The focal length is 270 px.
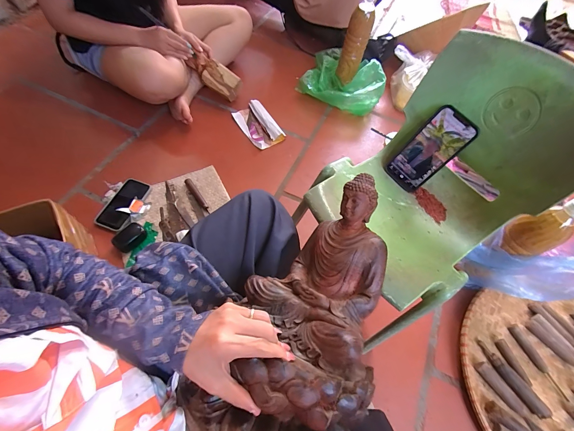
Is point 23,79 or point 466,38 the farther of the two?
point 23,79

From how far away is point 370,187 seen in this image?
0.403m

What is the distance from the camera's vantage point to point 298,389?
0.920ft

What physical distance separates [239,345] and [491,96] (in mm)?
515

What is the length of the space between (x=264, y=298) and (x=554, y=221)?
0.544 metres

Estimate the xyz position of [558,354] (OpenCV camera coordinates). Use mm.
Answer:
(632, 324, 637)

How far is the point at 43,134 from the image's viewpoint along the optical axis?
0.823m

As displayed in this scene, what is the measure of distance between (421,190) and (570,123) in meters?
0.234

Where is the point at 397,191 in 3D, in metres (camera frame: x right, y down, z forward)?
(0.228, -0.050, 0.567)

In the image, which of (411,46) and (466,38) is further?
(411,46)

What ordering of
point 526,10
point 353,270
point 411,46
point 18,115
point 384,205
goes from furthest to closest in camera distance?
point 526,10 → point 411,46 → point 18,115 → point 384,205 → point 353,270

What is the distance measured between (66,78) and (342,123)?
95.7 cm

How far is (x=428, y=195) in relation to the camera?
1.847 feet

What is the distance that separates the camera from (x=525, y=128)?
16.48 inches

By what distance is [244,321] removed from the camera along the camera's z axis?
0.975 ft

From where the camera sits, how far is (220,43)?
105.9cm

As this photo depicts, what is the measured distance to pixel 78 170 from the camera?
31.22 inches

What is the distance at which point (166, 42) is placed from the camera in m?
0.807

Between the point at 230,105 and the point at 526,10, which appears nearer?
the point at 230,105

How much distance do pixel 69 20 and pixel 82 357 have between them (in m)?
0.948

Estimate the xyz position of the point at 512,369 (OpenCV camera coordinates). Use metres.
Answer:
(0.496, 0.339, 0.602)

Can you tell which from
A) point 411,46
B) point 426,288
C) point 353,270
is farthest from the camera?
point 411,46

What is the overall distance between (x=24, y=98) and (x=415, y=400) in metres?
1.388
